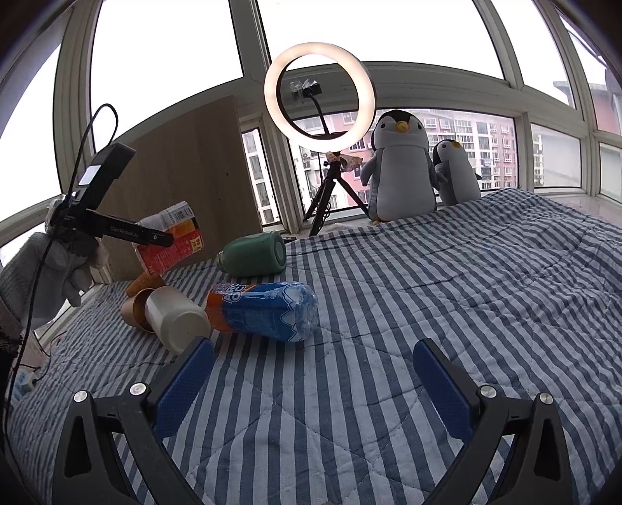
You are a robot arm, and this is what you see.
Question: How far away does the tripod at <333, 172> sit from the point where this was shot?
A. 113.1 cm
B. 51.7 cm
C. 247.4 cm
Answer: B. 51.7 cm

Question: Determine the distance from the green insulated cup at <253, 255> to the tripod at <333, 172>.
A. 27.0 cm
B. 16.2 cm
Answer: A. 27.0 cm

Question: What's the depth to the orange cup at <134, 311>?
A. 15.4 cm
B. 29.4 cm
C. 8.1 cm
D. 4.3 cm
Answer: B. 29.4 cm

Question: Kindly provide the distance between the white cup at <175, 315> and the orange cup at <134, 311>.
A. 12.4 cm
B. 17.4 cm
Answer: A. 12.4 cm

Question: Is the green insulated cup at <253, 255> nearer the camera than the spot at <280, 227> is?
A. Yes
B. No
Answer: A. Yes

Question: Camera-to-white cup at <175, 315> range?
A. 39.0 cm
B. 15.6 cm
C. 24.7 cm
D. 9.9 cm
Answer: C. 24.7 cm

